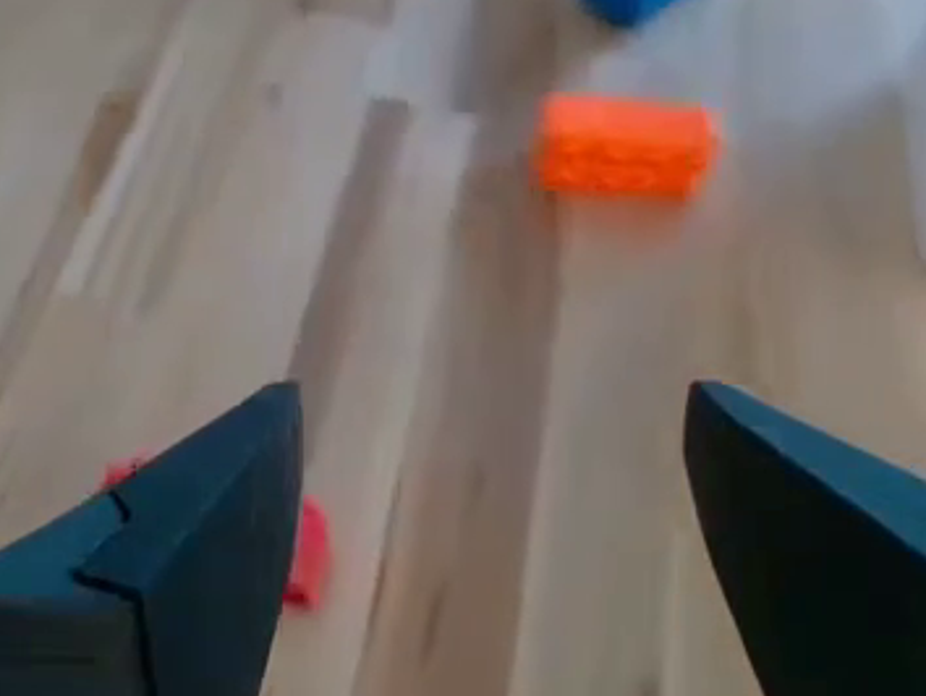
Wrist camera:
[request] Which of right or left would make the claim 'the orange block located at 621,147 isn't on the gripper's ___' a lie, judging by the camera view?
[reply] right
[request] If the arm jogs its gripper a bit to the left in the camera image, does that move it away from or toward the orange block located at 621,147?
[reply] away from
